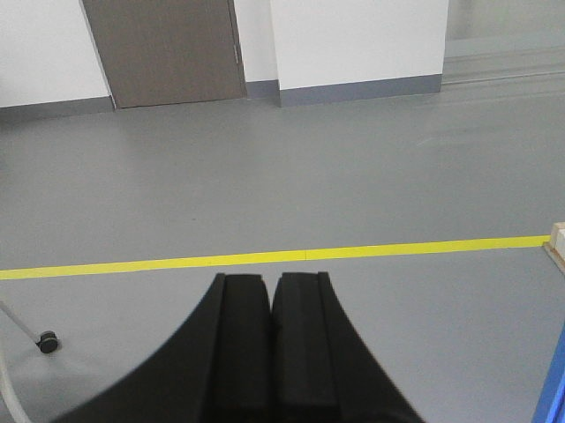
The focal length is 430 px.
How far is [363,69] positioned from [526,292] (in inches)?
66.23

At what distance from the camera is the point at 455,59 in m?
2.632

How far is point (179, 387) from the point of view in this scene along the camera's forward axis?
0.269 ft

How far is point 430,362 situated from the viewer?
1084 millimetres

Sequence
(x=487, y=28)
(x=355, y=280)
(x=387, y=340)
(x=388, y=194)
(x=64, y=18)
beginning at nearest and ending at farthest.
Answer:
(x=387, y=340) < (x=355, y=280) < (x=388, y=194) < (x=487, y=28) < (x=64, y=18)

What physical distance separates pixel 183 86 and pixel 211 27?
0.448 m

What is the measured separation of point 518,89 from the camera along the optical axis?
248.2 cm

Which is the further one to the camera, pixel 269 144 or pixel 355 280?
pixel 269 144

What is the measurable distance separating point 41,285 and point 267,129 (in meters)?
1.375

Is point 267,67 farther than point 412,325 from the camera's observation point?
Yes

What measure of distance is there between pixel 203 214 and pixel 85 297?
0.539 metres

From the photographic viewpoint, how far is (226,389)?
8.9cm

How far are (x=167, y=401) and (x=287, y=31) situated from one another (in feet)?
8.501

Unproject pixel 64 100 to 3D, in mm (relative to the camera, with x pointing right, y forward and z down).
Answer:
(-1440, 3033, -633)

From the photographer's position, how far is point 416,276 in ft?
4.400

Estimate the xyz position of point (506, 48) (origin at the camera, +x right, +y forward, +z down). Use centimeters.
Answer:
(137.1, 258.7, -85.0)

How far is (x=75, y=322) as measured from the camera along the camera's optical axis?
135.1 cm

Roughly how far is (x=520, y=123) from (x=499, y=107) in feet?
0.732

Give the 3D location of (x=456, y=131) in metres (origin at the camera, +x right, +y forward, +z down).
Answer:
(0.896, 2.137, -0.296)

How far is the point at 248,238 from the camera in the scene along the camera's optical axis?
160.9 cm

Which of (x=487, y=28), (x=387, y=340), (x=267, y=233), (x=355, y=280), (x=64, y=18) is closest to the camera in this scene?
(x=387, y=340)

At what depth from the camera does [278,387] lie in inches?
3.49

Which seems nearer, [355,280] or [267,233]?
[355,280]
